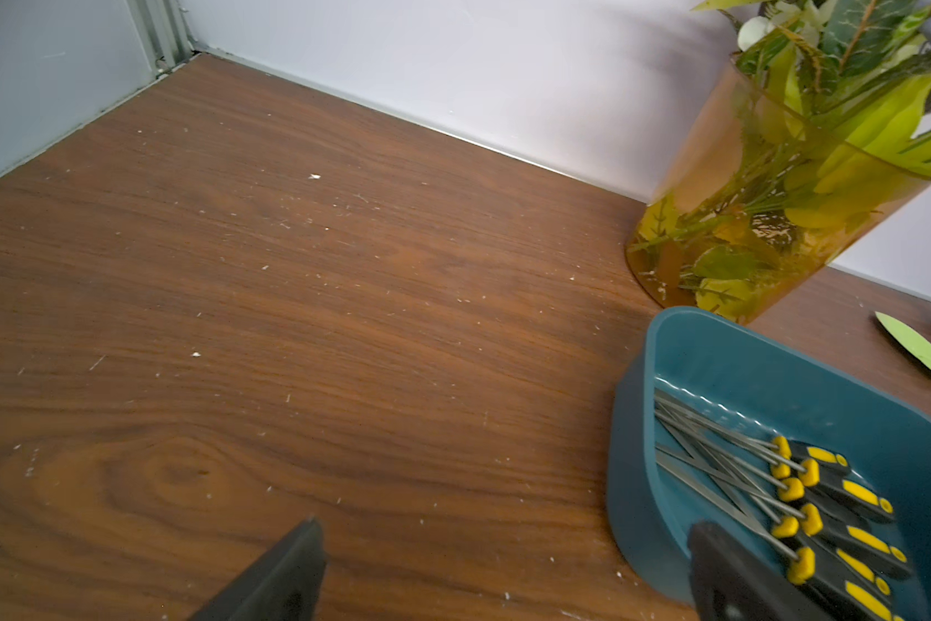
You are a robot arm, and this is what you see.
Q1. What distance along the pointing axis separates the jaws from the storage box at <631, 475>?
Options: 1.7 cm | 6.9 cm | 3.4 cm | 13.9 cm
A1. 6.9 cm

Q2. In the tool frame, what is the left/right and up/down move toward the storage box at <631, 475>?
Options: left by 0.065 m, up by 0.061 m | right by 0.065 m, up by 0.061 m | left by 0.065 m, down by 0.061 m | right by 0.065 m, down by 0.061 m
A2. right by 0.065 m, down by 0.061 m

